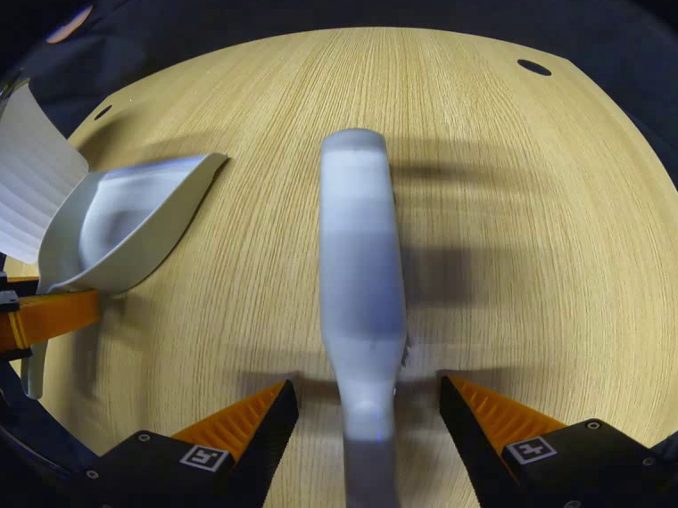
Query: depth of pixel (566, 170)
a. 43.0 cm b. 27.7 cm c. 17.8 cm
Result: c. 17.8 cm
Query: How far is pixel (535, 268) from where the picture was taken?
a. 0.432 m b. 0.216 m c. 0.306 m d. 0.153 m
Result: d. 0.153 m
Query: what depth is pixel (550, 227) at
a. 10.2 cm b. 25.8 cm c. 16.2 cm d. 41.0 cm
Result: c. 16.2 cm
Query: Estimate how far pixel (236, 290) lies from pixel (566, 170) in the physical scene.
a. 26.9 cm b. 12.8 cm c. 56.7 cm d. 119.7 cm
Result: a. 26.9 cm
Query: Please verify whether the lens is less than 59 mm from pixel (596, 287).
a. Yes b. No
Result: b. No
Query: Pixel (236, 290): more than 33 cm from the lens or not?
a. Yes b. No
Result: b. No
